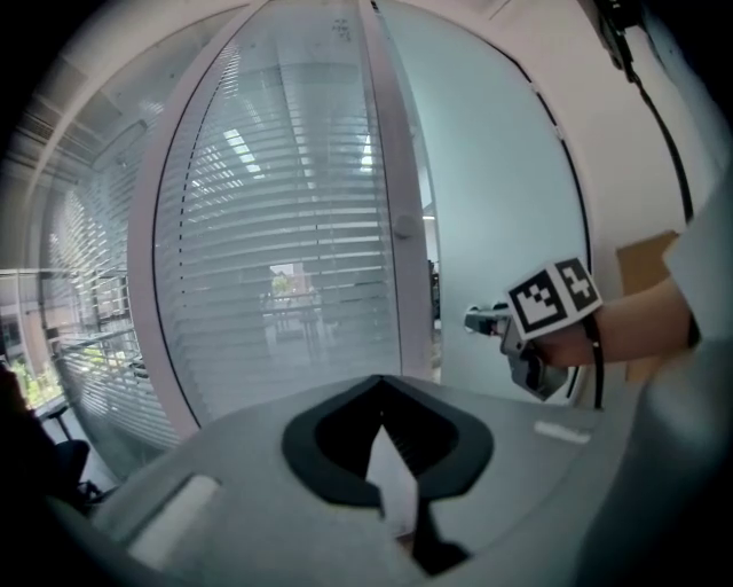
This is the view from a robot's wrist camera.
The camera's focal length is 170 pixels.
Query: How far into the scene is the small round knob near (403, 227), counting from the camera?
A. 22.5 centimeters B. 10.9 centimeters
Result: A.
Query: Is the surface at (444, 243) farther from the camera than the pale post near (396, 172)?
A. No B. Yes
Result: B.
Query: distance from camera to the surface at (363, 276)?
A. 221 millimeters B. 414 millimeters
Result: A.
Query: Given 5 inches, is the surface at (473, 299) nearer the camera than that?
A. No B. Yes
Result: A.
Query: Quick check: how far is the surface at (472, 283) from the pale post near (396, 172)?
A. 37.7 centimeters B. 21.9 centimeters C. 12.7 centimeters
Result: B.
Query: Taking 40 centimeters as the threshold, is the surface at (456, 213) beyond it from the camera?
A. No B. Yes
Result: A.
